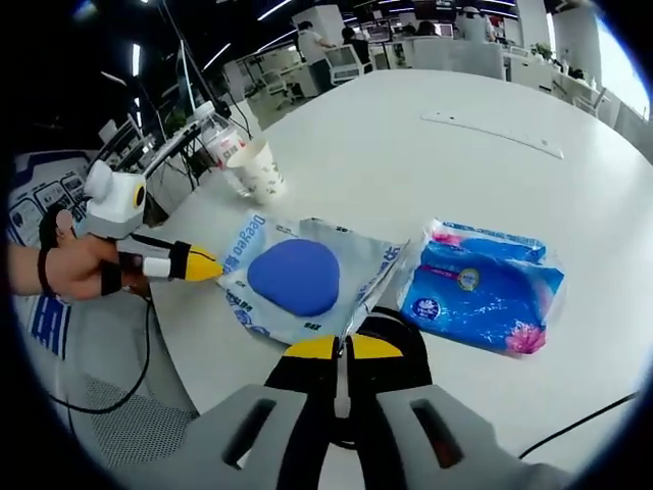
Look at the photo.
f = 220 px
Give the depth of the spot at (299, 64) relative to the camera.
124.7 in
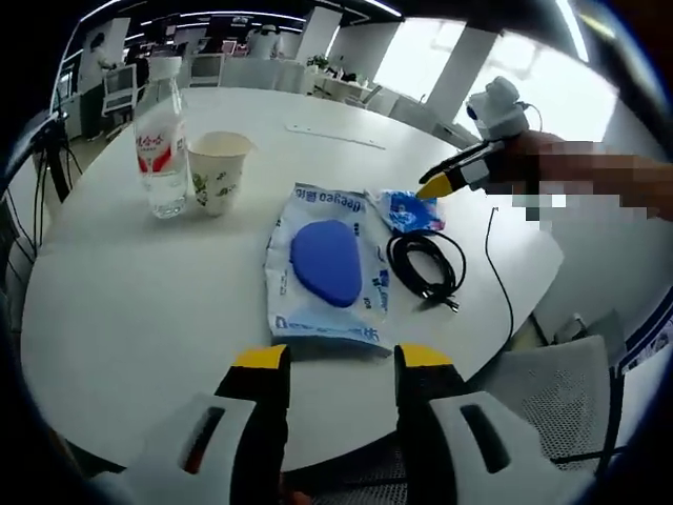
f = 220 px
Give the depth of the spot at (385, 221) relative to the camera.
12.7 in
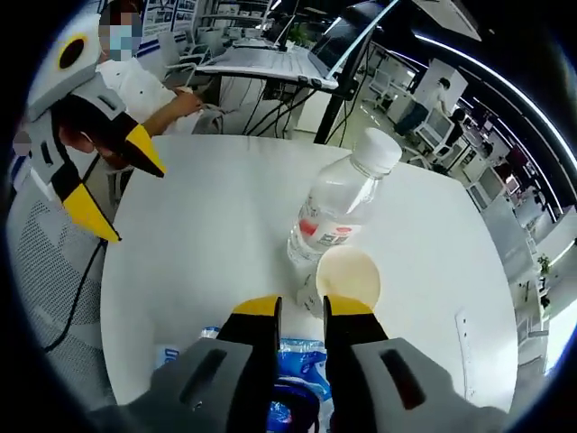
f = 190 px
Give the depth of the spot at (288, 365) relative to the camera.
5.5 in
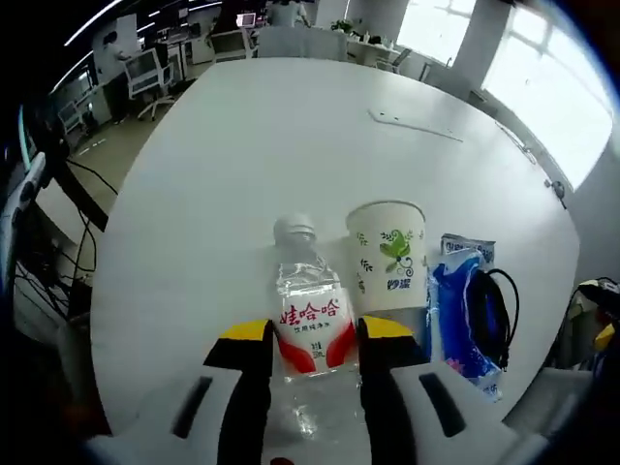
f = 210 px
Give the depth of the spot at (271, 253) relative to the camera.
7.2 in
